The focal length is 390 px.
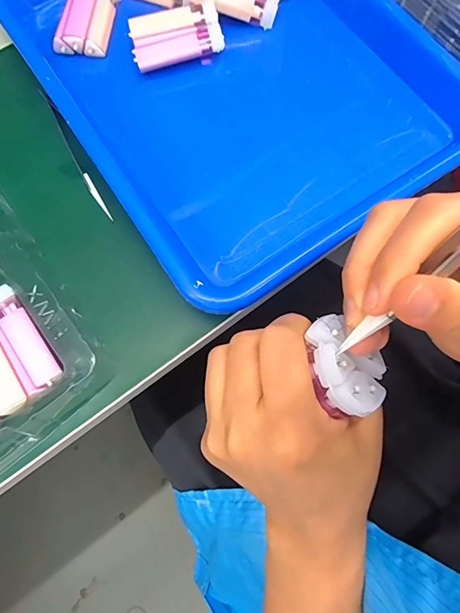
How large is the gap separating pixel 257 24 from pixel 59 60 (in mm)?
159

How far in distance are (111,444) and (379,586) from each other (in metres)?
0.974

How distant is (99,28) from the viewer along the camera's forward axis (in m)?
0.297

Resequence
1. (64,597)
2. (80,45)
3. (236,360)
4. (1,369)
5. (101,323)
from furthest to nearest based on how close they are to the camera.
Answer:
(64,597), (80,45), (101,323), (1,369), (236,360)

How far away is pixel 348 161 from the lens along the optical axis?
27.0 cm

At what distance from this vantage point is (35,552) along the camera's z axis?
92.5cm

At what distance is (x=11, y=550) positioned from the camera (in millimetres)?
907

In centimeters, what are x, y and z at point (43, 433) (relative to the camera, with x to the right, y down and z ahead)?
(-11.0, 7.5, 23.5)

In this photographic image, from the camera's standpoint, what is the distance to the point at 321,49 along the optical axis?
30.5 centimetres

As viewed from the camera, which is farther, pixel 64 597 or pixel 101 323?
pixel 64 597

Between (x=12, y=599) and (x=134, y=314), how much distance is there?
1.000 metres

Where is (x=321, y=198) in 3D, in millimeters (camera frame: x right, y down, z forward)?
(64, -75, 264)

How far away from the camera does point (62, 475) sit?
96.6cm

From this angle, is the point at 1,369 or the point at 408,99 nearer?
the point at 1,369

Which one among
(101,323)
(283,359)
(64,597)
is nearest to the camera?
(283,359)

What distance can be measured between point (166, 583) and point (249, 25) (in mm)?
1118

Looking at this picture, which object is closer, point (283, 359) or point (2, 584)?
point (283, 359)

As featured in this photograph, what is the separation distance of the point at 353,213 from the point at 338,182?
0.99 inches

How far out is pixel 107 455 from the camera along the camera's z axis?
1.034 metres

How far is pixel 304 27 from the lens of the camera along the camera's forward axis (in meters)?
0.308

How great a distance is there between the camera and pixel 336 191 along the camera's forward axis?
0.265 metres

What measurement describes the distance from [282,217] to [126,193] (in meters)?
0.104

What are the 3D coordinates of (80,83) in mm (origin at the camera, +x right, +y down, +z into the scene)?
(-115, -172, 295)
